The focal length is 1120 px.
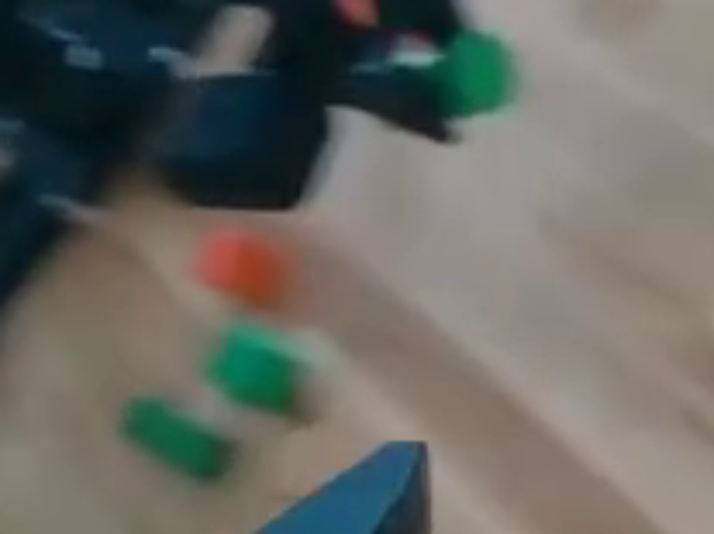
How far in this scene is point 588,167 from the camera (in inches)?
19.57

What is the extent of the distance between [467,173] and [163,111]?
251mm

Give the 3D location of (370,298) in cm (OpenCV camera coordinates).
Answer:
(0.9, 1.5, 55.3)

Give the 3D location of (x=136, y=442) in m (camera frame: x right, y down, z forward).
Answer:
(-0.112, 0.093, 0.618)

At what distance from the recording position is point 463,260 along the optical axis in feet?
1.721

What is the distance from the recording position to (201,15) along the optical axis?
730mm

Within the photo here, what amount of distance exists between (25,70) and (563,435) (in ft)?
1.287

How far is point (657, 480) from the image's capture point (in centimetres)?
42.1

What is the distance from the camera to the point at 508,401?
0.480m

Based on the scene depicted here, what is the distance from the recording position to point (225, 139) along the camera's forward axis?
1.247 ft

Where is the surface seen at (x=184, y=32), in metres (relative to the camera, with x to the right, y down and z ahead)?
(-0.101, -0.143, 0.722)

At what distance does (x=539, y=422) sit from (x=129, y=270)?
1.000ft

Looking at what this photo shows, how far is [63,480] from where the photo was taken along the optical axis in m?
0.650

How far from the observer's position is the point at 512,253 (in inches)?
20.00

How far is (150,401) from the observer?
60.8cm

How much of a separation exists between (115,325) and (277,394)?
15.5 cm
